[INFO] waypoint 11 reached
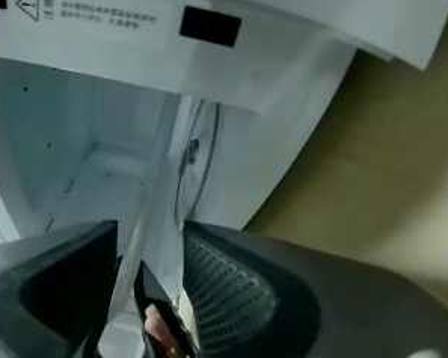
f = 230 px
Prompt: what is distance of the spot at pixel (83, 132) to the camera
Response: 367 mm.

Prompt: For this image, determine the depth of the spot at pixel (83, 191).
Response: 364 mm.

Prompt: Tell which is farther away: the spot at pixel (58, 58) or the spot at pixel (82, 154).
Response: The spot at pixel (82, 154).

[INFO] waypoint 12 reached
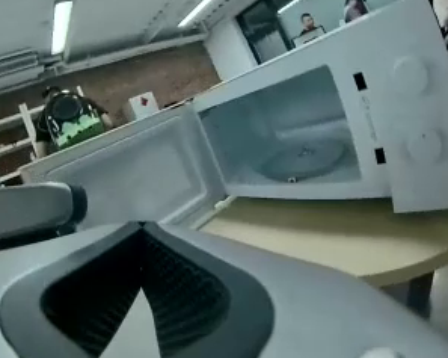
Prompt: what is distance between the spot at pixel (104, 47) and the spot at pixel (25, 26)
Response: 1965 mm.

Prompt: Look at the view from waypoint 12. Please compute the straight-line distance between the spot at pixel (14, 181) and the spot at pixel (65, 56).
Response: 2533 mm.

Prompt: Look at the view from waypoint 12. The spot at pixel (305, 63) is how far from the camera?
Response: 330 mm.

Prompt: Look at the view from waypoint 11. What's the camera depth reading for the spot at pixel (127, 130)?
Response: 434 mm.

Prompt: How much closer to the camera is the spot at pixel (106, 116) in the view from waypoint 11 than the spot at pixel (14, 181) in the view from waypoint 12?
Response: 2414 mm.

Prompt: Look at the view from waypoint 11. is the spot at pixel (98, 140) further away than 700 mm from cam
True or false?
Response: False.

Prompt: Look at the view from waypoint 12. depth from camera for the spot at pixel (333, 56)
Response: 296 mm.

